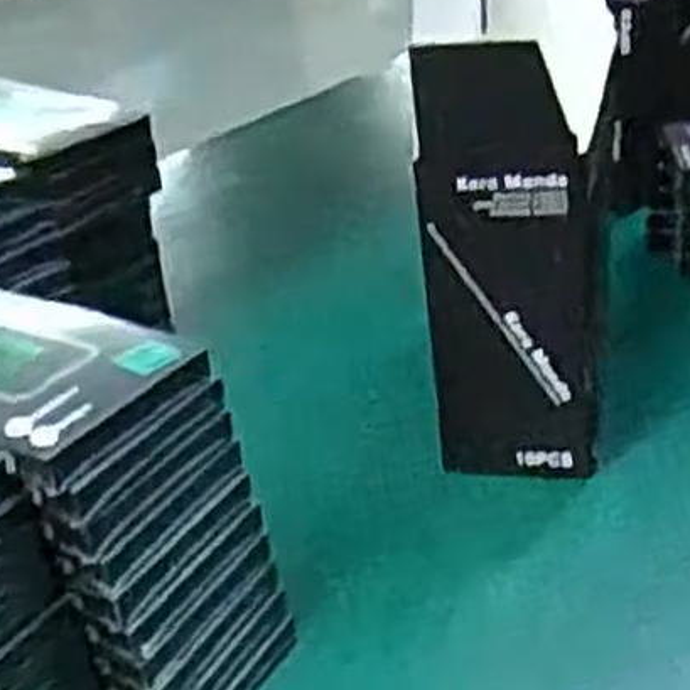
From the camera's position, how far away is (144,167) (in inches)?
25.01

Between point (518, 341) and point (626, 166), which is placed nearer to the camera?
point (518, 341)

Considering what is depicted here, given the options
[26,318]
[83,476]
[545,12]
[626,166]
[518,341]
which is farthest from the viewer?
[626,166]

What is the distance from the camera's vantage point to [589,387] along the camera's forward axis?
0.535 metres

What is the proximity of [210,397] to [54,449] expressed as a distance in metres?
0.071

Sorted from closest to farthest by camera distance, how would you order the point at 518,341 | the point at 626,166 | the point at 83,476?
the point at 83,476
the point at 518,341
the point at 626,166

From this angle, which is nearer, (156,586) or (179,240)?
(156,586)

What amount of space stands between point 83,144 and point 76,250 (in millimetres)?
49

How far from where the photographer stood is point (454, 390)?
54.3cm

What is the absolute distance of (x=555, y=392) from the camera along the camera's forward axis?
21.07 inches

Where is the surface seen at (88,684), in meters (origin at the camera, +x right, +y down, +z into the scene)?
(-0.084, 0.112, 0.417)

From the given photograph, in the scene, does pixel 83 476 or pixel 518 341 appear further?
pixel 518 341

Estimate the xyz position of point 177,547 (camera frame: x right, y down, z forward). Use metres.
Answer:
(-0.056, 0.068, 0.424)

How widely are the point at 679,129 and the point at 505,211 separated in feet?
0.843

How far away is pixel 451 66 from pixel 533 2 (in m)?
0.154

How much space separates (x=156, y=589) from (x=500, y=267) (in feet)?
0.637

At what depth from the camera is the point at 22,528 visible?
389 mm

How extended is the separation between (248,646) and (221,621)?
0.022 meters

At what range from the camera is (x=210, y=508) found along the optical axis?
435 millimetres

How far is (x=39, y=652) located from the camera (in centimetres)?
39.8

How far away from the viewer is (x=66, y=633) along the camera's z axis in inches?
16.02

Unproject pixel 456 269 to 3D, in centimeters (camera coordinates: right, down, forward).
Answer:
(4.6, -3.1, 51.4)

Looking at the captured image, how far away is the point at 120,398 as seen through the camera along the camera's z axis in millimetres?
400
